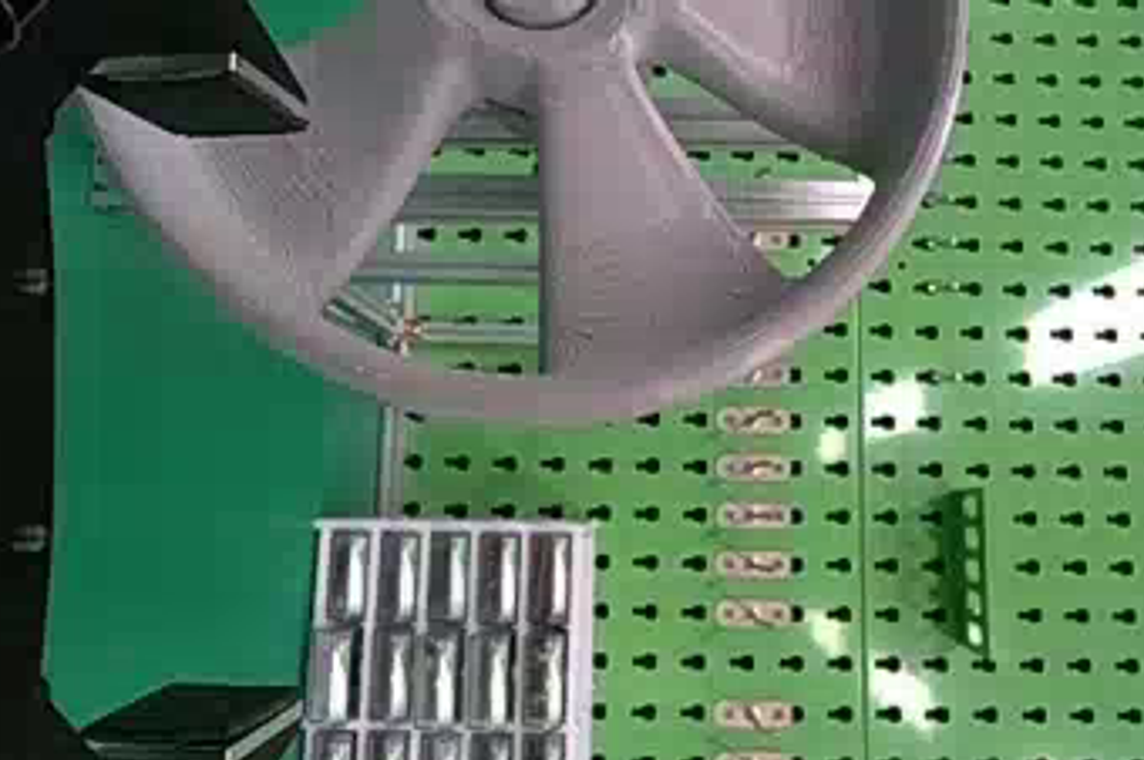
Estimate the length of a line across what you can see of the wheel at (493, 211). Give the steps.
Real span ≈ 23.7 cm
Opposite edges: (139, 211), (913, 211)
Apparent span = 913 - 139 = 774 px
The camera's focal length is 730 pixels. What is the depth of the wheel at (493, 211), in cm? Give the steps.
Distance = focal length · real span / apparent span = 730 · 23.7 / 774 = 22.4 cm
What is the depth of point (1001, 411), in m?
0.779
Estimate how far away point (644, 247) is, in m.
0.246
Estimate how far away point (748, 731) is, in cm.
73.3
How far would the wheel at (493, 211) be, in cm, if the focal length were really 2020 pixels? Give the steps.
Distance = focal length · real span / apparent span = 2020 · 23.7 / 774 = 61.9 cm
